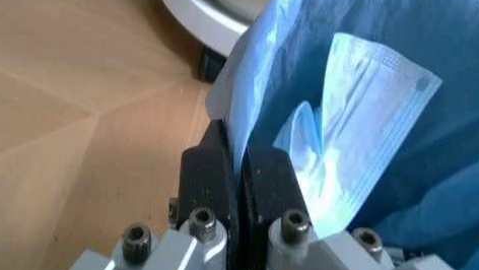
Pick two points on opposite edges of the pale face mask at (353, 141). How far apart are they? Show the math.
Physical size ≈ 7.1 cm
Opposite edges: (298, 106), (388, 164)
Apparent size = √((388 − 298)² + (164 − 106)²) = 107 px
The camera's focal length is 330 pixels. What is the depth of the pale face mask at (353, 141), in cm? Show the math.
Depth = focal length × physical size / apparent size = 330 × 7.1 / 107 = 21.9 cm
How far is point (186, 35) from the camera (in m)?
0.616
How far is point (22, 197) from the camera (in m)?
0.426
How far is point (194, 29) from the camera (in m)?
0.524
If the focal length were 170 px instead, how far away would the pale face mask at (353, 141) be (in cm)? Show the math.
Depth = focal length × physical size / apparent size = 170 × 7.1 / 107 = 11.3 cm
